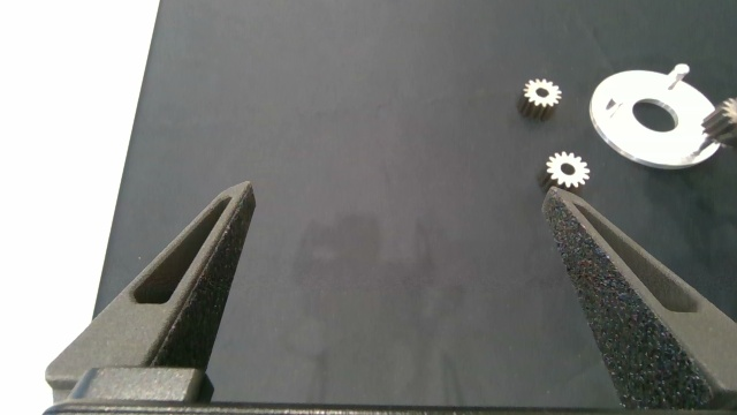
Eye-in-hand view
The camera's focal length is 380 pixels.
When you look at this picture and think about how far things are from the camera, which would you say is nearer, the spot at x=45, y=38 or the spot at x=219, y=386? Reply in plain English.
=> The spot at x=219, y=386 is nearer the lens.
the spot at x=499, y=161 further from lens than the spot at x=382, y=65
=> no
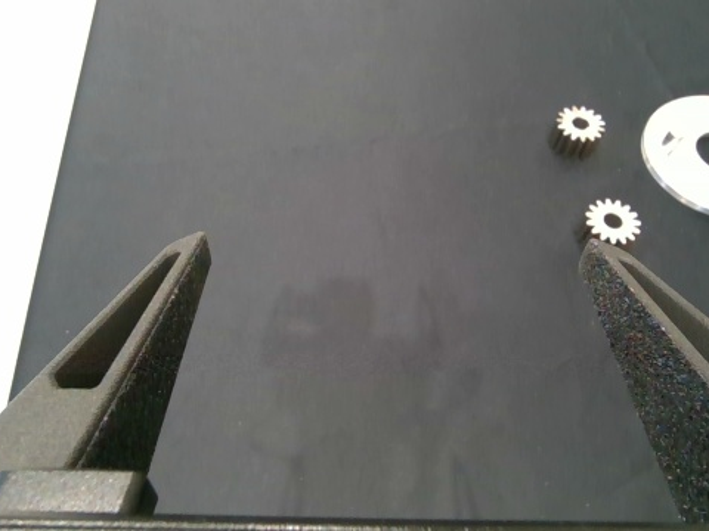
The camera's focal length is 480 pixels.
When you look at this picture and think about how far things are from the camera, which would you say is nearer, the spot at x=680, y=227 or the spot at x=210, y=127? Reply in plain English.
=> The spot at x=680, y=227 is nearer the lens.
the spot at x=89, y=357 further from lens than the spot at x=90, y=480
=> yes
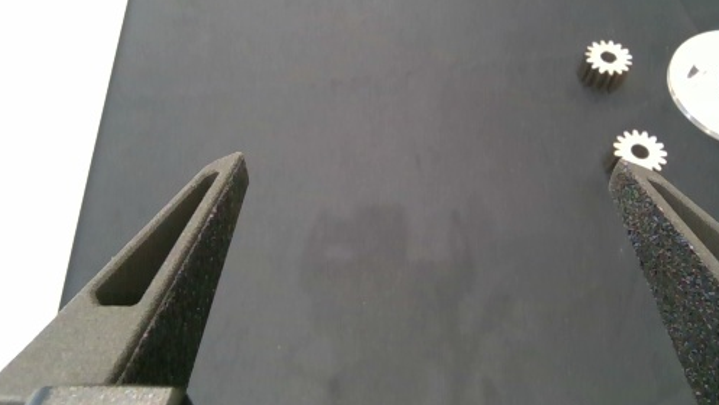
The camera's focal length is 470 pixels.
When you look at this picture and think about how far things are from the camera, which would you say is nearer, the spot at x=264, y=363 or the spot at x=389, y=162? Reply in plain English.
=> The spot at x=264, y=363 is nearer the lens.
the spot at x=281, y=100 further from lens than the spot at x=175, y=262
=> yes
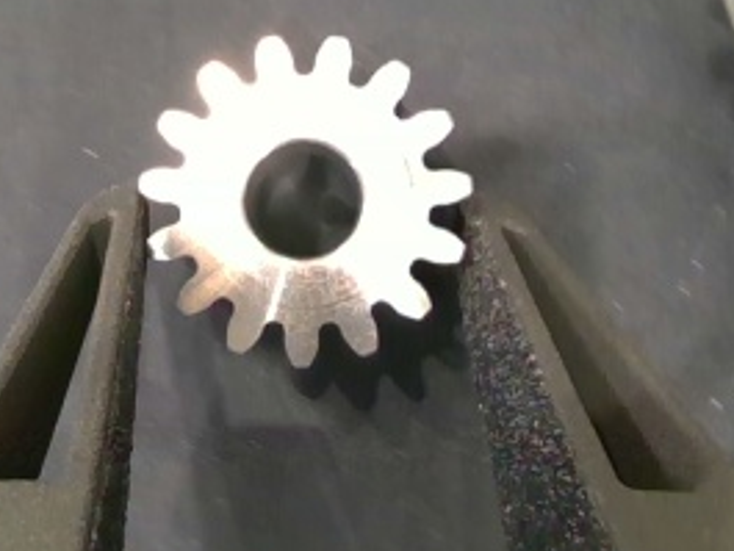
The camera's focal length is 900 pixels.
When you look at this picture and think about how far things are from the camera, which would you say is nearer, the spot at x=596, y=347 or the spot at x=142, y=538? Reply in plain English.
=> The spot at x=596, y=347 is nearer the lens.
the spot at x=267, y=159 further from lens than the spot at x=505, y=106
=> no
